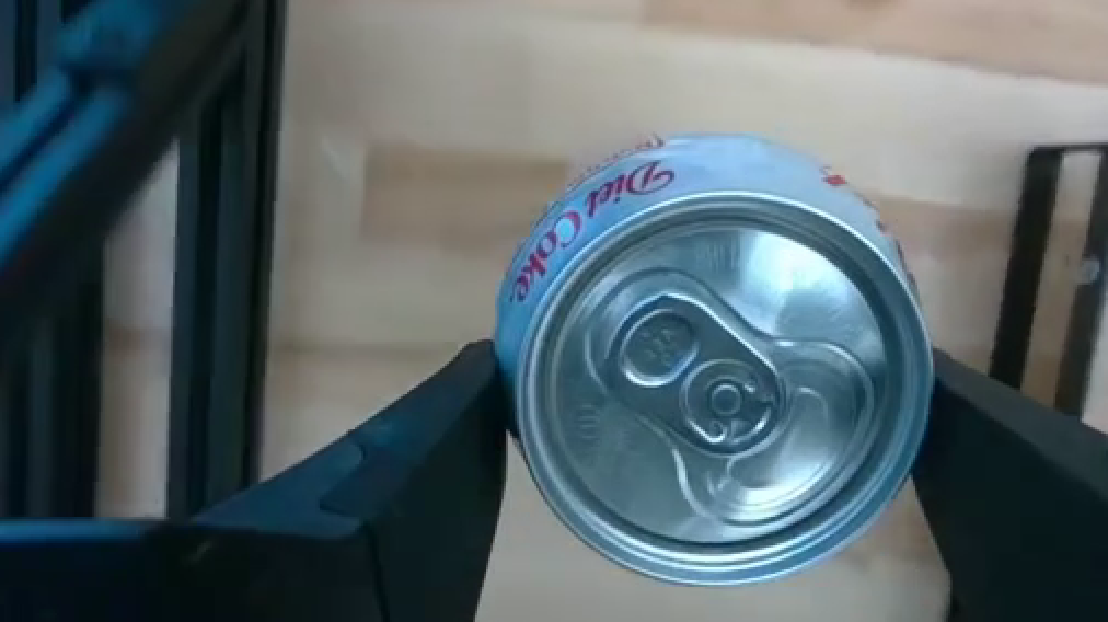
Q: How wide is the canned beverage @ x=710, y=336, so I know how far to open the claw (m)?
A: 0.053
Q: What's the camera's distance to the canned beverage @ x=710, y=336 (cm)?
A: 9.0
